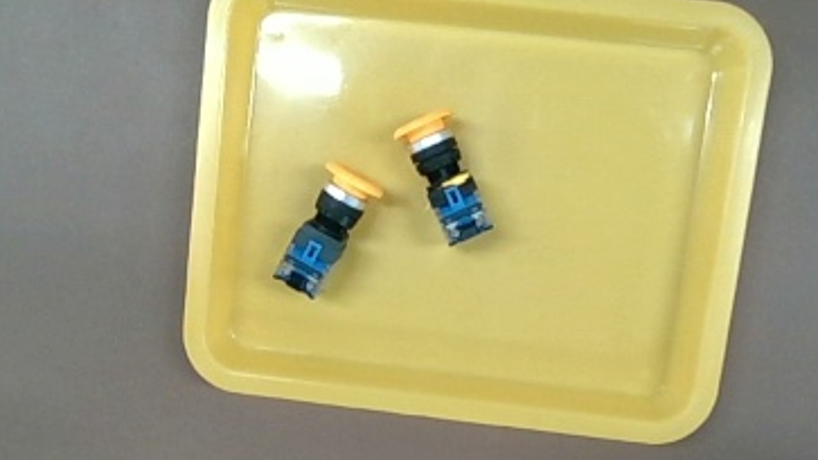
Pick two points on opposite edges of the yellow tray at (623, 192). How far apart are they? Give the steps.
True span ≈ 33.7 cm
Edges: (195, 168), (746, 229)
Span in pixels = √((746 - 195)² + (229 - 168)²) = 554 px
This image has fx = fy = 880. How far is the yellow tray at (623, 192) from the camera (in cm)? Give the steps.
Distance = focal length · true span / span in pixels = 880 · 33.7 / 554 = 53.5 cm
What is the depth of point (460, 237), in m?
0.529
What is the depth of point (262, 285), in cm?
57.3
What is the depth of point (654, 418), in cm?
54.6
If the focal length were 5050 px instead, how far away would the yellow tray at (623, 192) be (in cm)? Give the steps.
Distance = focal length · true span / span in pixels = 5050 · 33.7 / 554 = 307.2 cm
